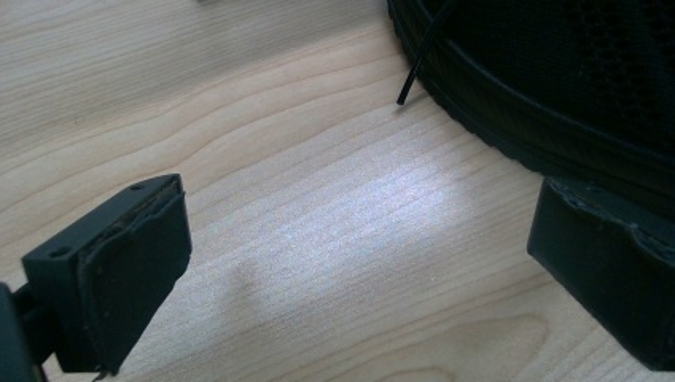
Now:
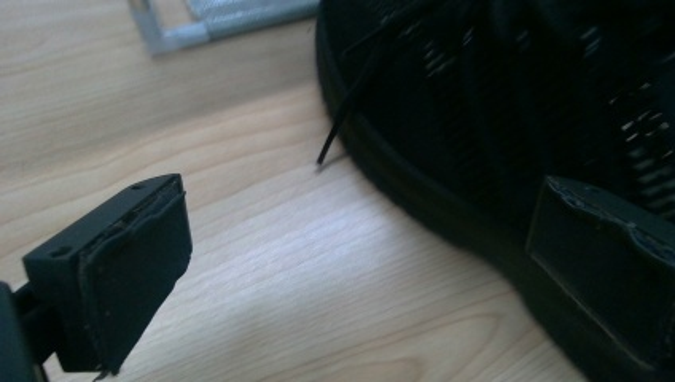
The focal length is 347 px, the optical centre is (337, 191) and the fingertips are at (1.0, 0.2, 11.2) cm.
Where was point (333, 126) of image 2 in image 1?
[416, 60]
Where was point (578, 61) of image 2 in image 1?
out of view
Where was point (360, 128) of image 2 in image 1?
[450, 56]
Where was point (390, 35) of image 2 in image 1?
out of view
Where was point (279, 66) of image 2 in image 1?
[339, 3]
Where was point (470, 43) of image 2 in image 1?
out of view
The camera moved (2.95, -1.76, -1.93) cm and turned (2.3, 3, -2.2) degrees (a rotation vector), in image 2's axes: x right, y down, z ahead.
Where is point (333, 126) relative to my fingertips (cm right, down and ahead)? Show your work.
Match in image 1: (416, 60)
Lens distortion: small
Without the rotation = (416, 60) rotated by (-2.3, -3, 2.2) degrees = (401, 80)
Parallax in x = 401 - 333 = 68 px
Pixels from centre = 401 - 337 = 64 px
Depth = (focal length * move right - pixels from centre * move ahead) / parallax = (347 * 2.95 - 64 * (-1.93)) / 68 = (1023.65 - (-123.52)) / 68 = 1147.17 / 68 = 16.9 cm
Right of the camera = (x - centre x) * depth / focal length = (333 - 337) * 16.9 / 347 = -0.2 cm
Down from the camera = (y - centre y) * depth / focal length = (126 - 191) * 16.9 / 347 = -3.2 cm
From the fingertips = (right, down, depth) - fingertips = (-0.2, -3.2, 16.9) - (1.0, 0.2, 11.2) = (-1.2, -3.4, 5.7) cm
Between the fingers? no
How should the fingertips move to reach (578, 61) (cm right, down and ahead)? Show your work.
Match in image 1: out of view, so can't triangulate
Estimated depth ~ 11.8 cm
Right of the camera = (x - centre x) * depth / focal length = (578 - 337) * 11.8 / 347 = 8.2 cm
Down from the camera = (y - centre y) * depth / focal length = (61 - 191) * 11.8 / 347 = -4.4 cm
From the fingertips = (right, down, depth) - fingertips = (8.2, -4.4, 11.8) - (1.0, 0.2, 11.2) = (7.2, -4.6, 0.6) cm
Between the fingers? no
